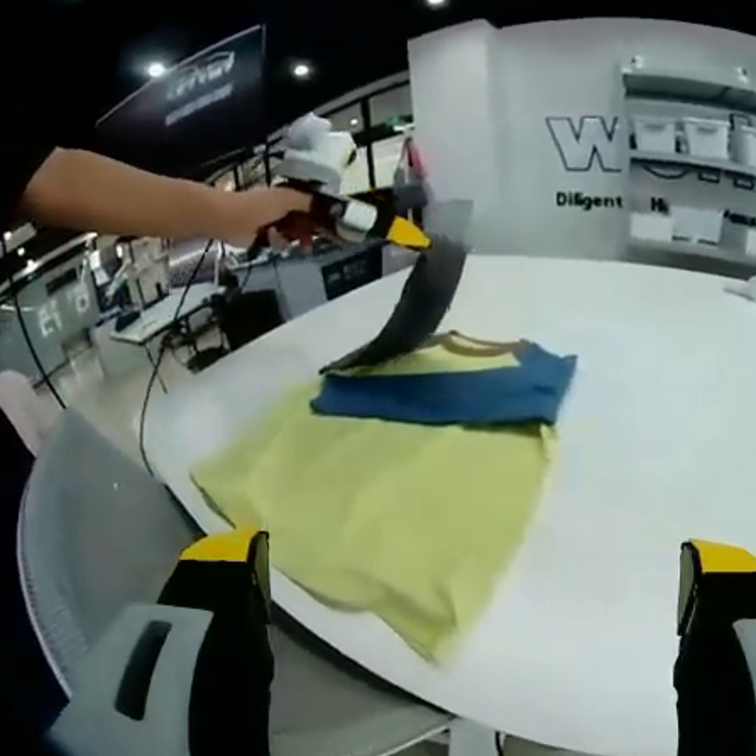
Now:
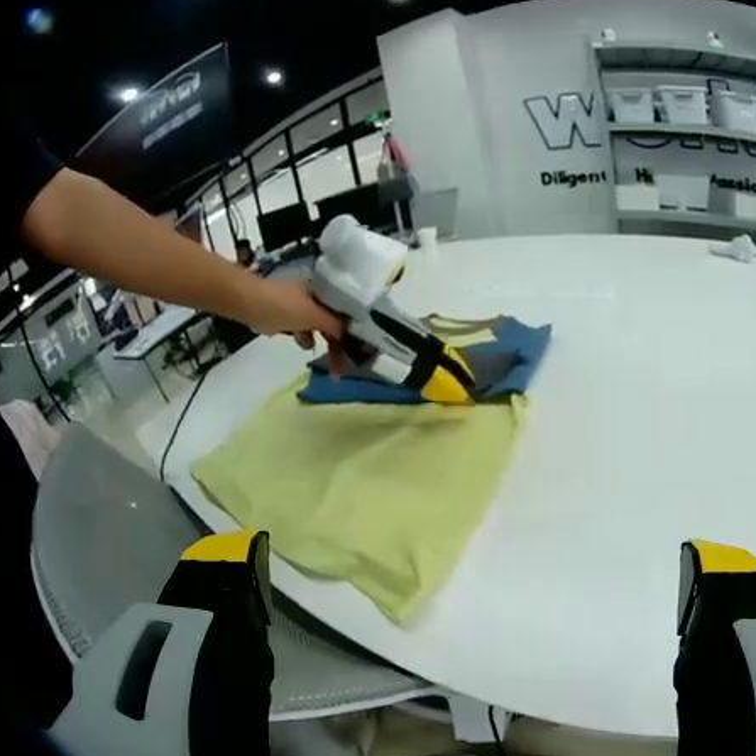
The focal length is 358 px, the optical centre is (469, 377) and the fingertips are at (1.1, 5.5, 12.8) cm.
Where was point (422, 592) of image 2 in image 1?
[458, 631]
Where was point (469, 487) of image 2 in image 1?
[500, 521]
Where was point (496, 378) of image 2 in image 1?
[522, 405]
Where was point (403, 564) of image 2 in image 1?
[436, 599]
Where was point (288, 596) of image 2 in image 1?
[307, 626]
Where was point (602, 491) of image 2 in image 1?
[633, 530]
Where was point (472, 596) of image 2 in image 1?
[506, 631]
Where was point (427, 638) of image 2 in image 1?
[459, 675]
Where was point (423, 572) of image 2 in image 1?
[458, 610]
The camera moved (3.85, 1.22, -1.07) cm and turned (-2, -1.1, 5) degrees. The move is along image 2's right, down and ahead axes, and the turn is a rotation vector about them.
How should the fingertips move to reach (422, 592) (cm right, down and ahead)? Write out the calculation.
In image 1: (458, 631)
Lens distortion: too large to triangulate
Estimated depth ≈ 19.2 cm
Right of the camera ≈ -2.9 cm
Down from the camera ≈ 13.3 cm
Offset = (right, down, depth) − fingertips = (-2.9, 13.3, 19.2) − (1.1, 5.5, 12.8) = (-4.0, 7.8, 6.4) cm
Between the fingers? no
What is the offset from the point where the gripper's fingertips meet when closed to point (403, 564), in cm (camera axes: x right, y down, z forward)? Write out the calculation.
In image 1: (436, 599)
Lens distortion: too large to triangulate
Estimated depth ≈ 21.4 cm
Right of the camera ≈ -4.4 cm
Down from the camera ≈ 12.5 cm
Offset = (right, down, depth) − fingertips = (-4.4, 12.5, 21.4) − (1.1, 5.5, 12.8) = (-5.5, 7.0, 8.6) cm
Between the fingers? no
